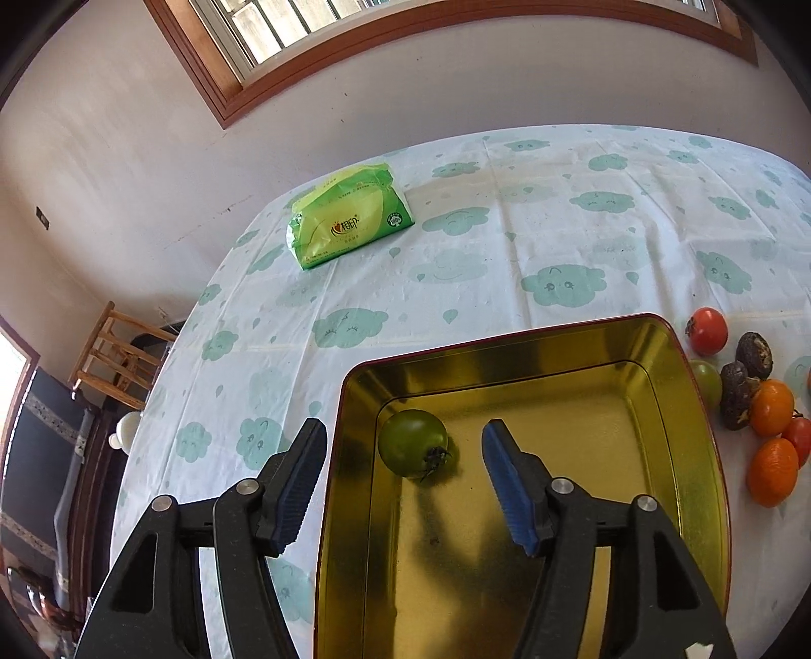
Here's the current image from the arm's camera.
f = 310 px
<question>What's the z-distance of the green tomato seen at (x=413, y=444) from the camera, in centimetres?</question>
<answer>14.8 cm or so.</answer>
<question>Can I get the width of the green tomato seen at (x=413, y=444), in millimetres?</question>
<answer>Maybe 37 mm.</answer>
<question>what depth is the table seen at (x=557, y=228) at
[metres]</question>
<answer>Maybe 0.241 m.</answer>
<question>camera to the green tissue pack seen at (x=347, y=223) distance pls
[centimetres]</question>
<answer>30.2 cm.</answer>
